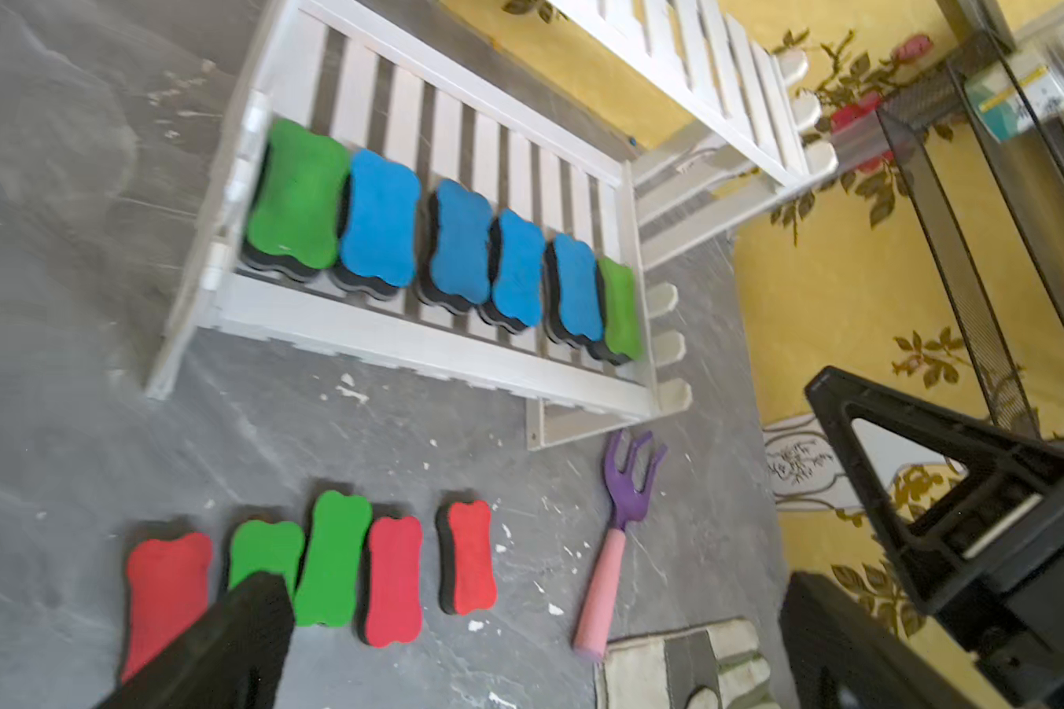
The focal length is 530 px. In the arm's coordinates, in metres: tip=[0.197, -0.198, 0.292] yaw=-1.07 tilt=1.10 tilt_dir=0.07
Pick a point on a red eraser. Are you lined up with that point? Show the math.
Red eraser: pixel (395, 537)
Spot straight below the gripper: (202, 595)
Gap right in the picture ≈ 0.105 m
Gap up in the picture ≈ 0.032 m
Picture right, in the arm's axes = (cos(yaw), sin(yaw)) = (cos(-1.07), sin(-1.07)) = (0.480, -0.877)
Picture up, in the arm's axes = (-sin(yaw), cos(yaw)) = (0.877, 0.480)
Move = gap right · picture right + gap up · picture up = 0.105 · (0.480, -0.877) + 0.032 · (0.877, 0.480) = (0.078, -0.077) m
Goal = tip + move = (0.197, -0.198) + (0.078, -0.077) = (0.275, -0.275) m
Distance to move = √(0.078² + (-0.077)²) = 0.110 m
Lined up (within 0.02 m)? 0.110 ≥ 0.02, so no
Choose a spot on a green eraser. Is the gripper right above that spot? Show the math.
Green eraser: pixel (344, 513)
Spot straight below the gripper: (202, 595)
Gap right in the picture ≈ 0.069 m
Gap up in the picture ≈ 0.044 m
Picture right, in the arm's axes = (cos(yaw), sin(yaw)) = (cos(-1.07), sin(-1.07)) = (0.480, -0.877)
Picture up, in the arm's axes = (-sin(yaw), cos(yaw)) = (0.877, 0.480)
Move = gap right · picture right + gap up · picture up = 0.069 · (0.480, -0.877) + 0.044 · (0.877, 0.480) = (0.072, -0.039) m
Goal = tip + move = (0.197, -0.198) + (0.072, -0.039) = (0.269, -0.237) m
Distance to move = √(0.072² + (-0.039)²) = 0.082 m
Lined up (within 0.02 m)? 0.082 ≥ 0.02, so no
